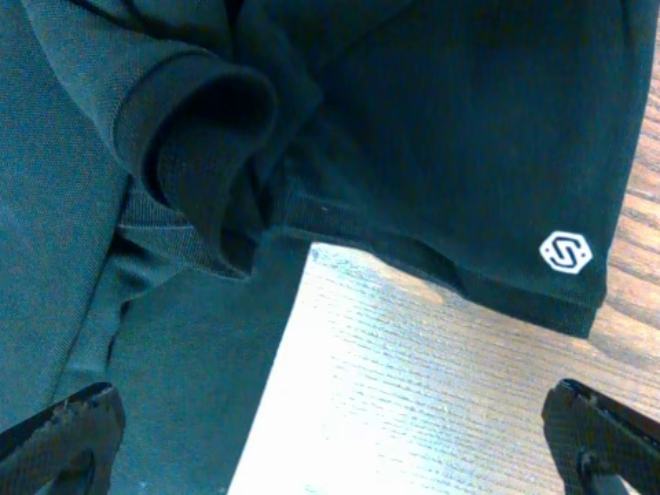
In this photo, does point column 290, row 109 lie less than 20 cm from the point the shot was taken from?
yes
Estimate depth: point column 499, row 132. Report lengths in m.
0.173 m
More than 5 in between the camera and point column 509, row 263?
yes
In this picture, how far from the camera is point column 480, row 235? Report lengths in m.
0.178 m
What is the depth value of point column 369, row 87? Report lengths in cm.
16.8 cm
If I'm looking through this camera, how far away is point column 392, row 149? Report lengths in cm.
17.1 cm
